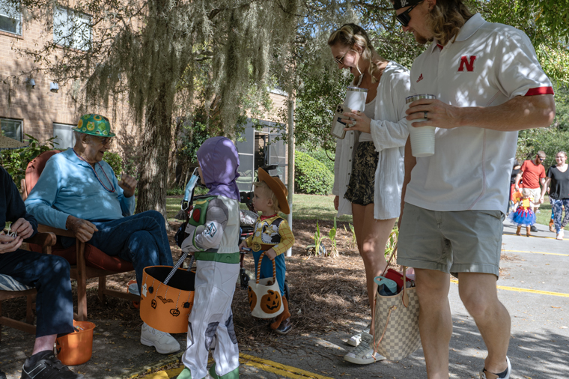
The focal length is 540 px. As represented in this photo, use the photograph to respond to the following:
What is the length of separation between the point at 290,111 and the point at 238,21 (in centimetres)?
140

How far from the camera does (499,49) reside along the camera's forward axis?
2563 millimetres

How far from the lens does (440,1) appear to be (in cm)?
272

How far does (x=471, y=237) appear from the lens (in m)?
2.57

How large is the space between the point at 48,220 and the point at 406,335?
2.58m

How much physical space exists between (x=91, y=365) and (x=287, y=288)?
165 cm

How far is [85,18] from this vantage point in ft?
25.5

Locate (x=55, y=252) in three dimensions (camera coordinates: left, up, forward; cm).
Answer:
(175, -48, 400)

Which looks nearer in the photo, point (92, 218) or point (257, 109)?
point (92, 218)

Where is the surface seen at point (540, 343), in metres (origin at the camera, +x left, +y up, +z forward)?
(-1.94, -1.18, 4.26)

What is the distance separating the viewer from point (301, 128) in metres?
10.7

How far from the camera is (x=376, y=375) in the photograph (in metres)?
3.37

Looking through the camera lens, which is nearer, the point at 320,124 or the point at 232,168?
the point at 232,168

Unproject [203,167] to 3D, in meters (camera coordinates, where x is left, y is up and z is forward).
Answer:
(0.46, 0.12, 3.05)

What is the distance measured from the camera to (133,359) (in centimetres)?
336

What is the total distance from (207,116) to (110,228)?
16.6ft

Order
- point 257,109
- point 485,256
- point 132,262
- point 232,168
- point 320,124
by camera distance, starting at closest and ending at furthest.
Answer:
point 485,256, point 232,168, point 132,262, point 257,109, point 320,124

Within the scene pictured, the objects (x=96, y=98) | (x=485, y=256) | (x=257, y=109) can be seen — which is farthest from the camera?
(x=257, y=109)

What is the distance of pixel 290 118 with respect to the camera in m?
6.96

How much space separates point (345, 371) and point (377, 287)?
71cm

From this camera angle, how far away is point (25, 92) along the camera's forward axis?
14.3 meters

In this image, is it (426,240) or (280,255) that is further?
(280,255)

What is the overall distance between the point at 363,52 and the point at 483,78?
107 cm
